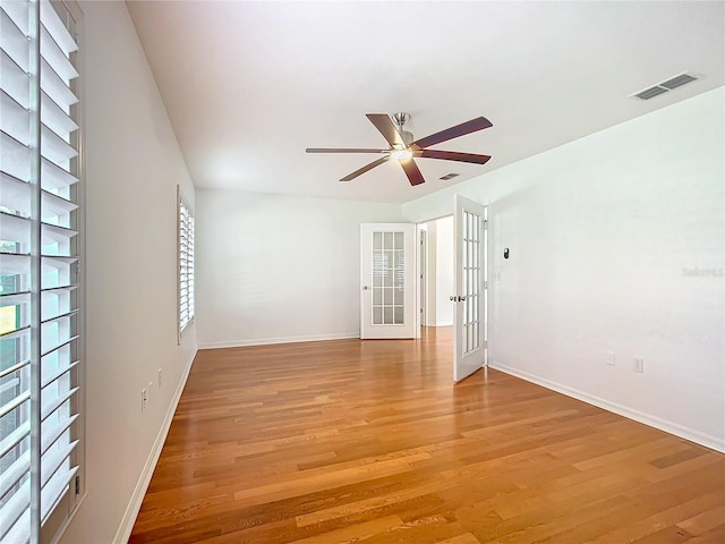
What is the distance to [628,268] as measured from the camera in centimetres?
313

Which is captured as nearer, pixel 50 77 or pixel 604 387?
pixel 50 77

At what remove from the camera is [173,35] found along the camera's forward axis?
195cm

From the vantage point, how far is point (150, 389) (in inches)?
88.2

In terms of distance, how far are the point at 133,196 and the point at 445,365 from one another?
12.9ft

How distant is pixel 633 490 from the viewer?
2113mm

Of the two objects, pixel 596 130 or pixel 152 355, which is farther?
pixel 596 130

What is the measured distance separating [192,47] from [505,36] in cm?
172

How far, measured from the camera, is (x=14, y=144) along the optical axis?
0.72m

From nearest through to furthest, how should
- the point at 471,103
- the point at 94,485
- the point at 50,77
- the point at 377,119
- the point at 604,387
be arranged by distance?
the point at 50,77 < the point at 94,485 < the point at 377,119 < the point at 471,103 < the point at 604,387

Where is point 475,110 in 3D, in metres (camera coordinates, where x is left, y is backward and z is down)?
(-0.88, -2.86, -1.26)

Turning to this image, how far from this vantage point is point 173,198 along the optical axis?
328 centimetres

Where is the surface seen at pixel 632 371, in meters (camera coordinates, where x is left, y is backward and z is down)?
(-2.29, -3.10, 0.84)

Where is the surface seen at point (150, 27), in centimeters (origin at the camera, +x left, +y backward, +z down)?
(110, -188, -126)

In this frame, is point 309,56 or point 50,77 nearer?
point 50,77

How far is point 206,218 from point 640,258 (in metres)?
5.42

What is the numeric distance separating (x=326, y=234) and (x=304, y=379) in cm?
291

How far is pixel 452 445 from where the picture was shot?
260 cm

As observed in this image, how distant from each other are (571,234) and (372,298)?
3.49m

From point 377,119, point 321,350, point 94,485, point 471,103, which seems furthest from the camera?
point 321,350

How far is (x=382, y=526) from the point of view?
1.79 meters

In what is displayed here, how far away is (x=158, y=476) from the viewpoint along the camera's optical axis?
2.19 meters

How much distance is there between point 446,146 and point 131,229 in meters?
2.92
